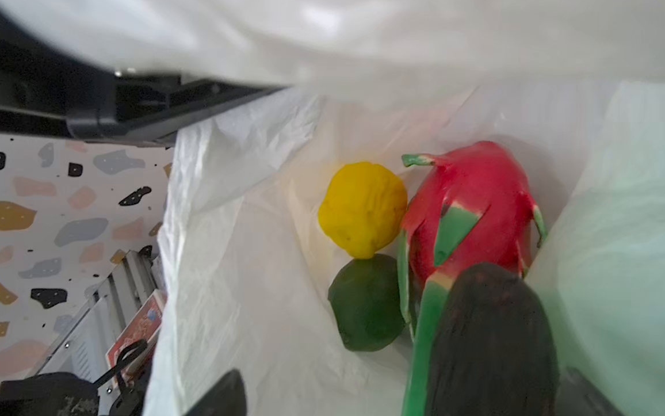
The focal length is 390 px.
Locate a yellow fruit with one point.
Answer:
(363, 210)

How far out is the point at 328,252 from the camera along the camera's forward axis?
31.7 cm

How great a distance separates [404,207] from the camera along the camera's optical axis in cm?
29.0

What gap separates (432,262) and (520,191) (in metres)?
0.073

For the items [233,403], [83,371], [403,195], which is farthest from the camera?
[83,371]

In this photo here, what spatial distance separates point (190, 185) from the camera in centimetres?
14.6

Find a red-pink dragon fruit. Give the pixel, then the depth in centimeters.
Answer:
[474,210], 23.5 centimeters

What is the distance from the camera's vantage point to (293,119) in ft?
0.506

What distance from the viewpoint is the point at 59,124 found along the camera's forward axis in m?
0.137

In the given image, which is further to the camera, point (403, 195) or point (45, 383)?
point (45, 383)

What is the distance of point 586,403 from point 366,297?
8.38 inches

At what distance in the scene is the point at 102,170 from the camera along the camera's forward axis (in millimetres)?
607

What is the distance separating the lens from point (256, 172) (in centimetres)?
16.0

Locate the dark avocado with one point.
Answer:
(491,389)

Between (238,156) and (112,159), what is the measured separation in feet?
1.728

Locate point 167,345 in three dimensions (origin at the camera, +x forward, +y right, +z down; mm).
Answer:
(155, -56, 44)

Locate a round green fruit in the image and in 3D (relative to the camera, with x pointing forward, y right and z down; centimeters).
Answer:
(366, 302), at (28.5, 2.6, 6.3)

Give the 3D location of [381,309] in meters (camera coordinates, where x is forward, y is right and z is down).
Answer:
(0.282, 0.037, 0.067)

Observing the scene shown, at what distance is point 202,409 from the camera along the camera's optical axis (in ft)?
0.290

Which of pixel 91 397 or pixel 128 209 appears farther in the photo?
pixel 128 209

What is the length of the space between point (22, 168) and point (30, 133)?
0.522 m
